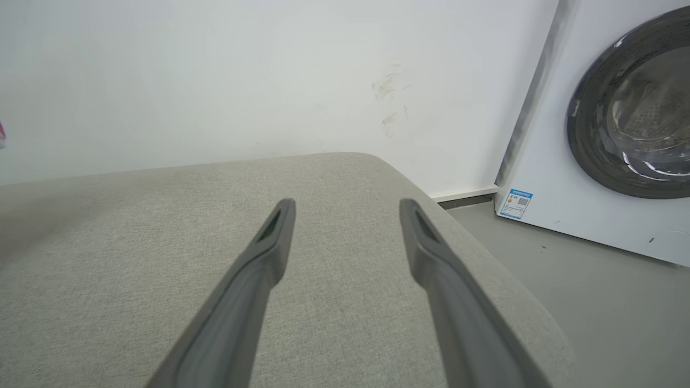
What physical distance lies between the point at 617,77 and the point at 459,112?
0.385 m

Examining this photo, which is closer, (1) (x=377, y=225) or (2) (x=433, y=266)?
(2) (x=433, y=266)

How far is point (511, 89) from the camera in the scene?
83.0 cm

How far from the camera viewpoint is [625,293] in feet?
2.207

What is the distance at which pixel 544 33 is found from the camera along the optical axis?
769mm

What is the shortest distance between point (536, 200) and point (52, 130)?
127.8 cm

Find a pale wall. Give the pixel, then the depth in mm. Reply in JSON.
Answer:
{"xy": [215, 81], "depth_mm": 570}

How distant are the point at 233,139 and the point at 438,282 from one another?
0.654m

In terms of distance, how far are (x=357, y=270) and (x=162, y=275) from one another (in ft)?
0.632

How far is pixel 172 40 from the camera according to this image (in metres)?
0.514

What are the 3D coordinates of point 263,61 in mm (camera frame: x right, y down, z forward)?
(-178, -289, 580)

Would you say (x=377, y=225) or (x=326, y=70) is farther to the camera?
(x=326, y=70)

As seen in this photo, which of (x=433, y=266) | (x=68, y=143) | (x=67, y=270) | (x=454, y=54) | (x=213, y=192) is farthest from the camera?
(x=454, y=54)

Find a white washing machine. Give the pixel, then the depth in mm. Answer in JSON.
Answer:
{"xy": [620, 135], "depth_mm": 688}

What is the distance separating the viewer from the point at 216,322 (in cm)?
6.2

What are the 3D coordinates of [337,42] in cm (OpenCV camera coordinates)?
(-1.5, -34.8, 60.9)

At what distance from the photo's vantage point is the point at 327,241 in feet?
1.020

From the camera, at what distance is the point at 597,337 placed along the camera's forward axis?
22.57 inches

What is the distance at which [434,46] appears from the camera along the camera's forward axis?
0.687 metres
